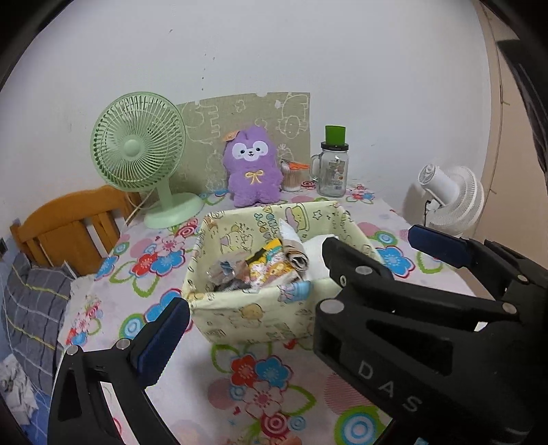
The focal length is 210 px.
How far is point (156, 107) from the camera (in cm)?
29.2
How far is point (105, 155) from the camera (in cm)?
29.5
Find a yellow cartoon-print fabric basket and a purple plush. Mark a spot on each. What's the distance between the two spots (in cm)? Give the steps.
Yellow cartoon-print fabric basket: at (236, 316), depth ≈ 18.0 cm
Purple plush: at (256, 176), depth ≈ 48.9 cm
Difference across the image ≈ 22.0 cm
Depth difference = 48.9 - 18.0 = 30.9 cm
Distance = √(difference across the image² + depth difference²) = √(22.0² + 30.9²) = 37.9 cm
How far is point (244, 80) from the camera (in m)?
0.454
